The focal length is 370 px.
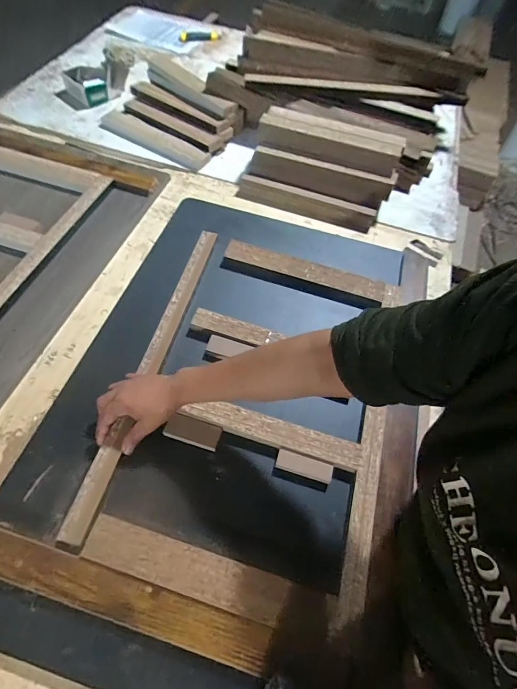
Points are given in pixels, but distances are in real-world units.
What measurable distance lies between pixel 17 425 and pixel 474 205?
2.726 metres

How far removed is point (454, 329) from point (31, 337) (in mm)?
629

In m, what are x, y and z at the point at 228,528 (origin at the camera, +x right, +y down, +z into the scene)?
(-0.039, 0.244, 0.484)

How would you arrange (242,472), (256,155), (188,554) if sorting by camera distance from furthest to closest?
1. (256,155)
2. (242,472)
3. (188,554)

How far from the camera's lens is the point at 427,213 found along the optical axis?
3.075ft

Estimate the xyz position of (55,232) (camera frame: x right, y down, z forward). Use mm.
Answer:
(-394, -218, 711)

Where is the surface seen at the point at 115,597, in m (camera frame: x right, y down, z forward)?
(-0.167, 0.294, 0.426)

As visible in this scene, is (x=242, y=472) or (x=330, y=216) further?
(x=330, y=216)

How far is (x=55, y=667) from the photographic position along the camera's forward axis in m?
0.402

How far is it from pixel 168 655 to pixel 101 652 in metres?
0.074

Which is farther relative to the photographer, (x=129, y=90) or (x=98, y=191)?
(x=129, y=90)

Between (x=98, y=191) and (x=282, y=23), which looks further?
(x=282, y=23)

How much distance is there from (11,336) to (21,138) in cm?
58.2

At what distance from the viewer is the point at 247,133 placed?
1005 mm

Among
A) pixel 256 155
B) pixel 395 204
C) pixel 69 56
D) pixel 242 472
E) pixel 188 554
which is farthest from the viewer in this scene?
pixel 69 56

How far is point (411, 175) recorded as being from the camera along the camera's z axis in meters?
0.948

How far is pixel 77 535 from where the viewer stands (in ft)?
1.478

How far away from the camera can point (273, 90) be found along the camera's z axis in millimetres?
982

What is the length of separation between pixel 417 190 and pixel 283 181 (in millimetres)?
384

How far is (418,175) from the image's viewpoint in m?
0.952

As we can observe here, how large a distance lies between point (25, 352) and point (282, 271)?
470mm

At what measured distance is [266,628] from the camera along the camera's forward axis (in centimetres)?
42.1

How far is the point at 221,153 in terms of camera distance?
937 millimetres
